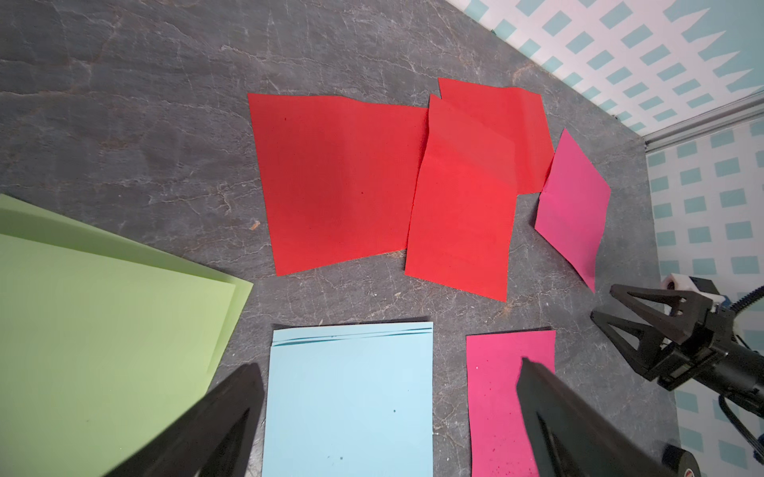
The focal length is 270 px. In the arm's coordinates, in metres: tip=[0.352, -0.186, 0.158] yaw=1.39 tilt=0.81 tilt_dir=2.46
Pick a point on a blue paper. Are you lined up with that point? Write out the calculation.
Blue paper: pixel (348, 411)
Spot straight below the gripper: (307, 334)
Error right in the image: about 0.037 m
Error up in the image: about -0.059 m
Image right, in the arm's axes = (cos(yaw), sin(yaw)) = (cos(1.39), sin(1.39)) = (0.180, 0.984)
Image up, in the arm's axes = (-sin(yaw), cos(yaw)) = (-0.984, 0.180)
Move = error right * image right + error up * image up = 0.037 * (0.180, 0.984) + (-0.059) * (-0.984, 0.180) = (0.065, 0.026) m
Target = tip + move = (0.352, -0.186) + (0.065, 0.026) = (0.417, -0.160) m
Distance to move = sqrt(0.065^2 + 0.026^2) = 0.070 m
Lined up (within 0.02 m)? 0.070 >= 0.02, so no
